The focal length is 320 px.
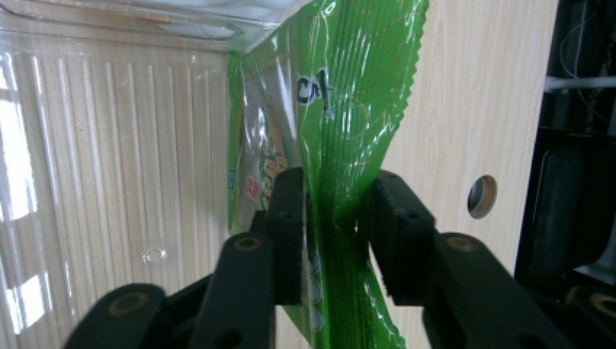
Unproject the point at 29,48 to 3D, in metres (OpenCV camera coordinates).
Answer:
(-0.138, -0.063, 0.157)

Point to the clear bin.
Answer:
(109, 146)

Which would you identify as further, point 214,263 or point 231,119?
point 214,263

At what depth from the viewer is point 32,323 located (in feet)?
0.594

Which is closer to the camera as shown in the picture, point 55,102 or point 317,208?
point 317,208

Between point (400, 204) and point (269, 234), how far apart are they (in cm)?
3.4

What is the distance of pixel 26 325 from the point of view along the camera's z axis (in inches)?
7.08

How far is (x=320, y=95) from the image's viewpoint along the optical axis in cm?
8.7

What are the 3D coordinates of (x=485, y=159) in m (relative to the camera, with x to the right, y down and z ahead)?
(0.188, -0.016, 0.330)

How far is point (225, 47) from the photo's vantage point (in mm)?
194

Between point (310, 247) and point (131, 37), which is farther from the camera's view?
point (131, 37)

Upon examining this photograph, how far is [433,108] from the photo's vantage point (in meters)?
0.283

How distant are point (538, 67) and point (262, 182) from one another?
1.140ft

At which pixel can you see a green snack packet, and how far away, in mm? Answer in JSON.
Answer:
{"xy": [327, 131], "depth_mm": 88}

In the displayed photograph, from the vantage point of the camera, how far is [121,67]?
6.87 inches

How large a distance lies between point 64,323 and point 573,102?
1893 millimetres

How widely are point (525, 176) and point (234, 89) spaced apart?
1.161ft

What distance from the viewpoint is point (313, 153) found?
90 millimetres

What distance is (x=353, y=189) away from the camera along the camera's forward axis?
0.091 m
